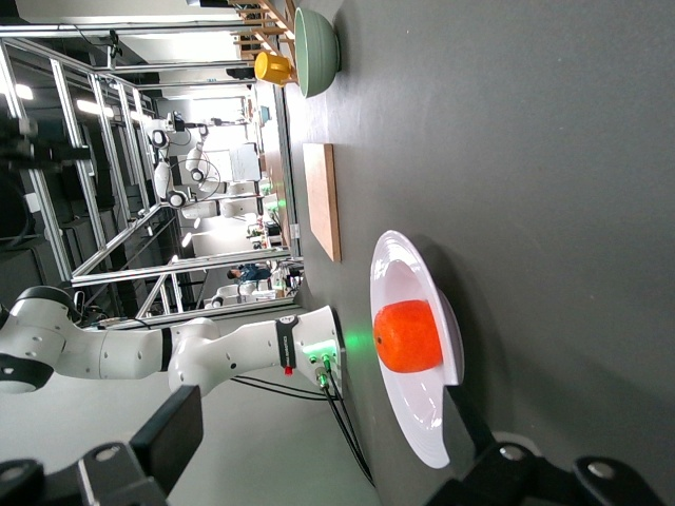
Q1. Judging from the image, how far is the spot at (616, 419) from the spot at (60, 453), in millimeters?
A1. 1168 mm

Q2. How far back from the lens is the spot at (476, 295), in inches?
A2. 12.3 in

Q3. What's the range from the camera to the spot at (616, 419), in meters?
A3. 0.193 m

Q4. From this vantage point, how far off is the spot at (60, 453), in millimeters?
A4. 955 mm

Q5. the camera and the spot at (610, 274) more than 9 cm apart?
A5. yes

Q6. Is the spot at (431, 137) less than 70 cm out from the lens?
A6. yes

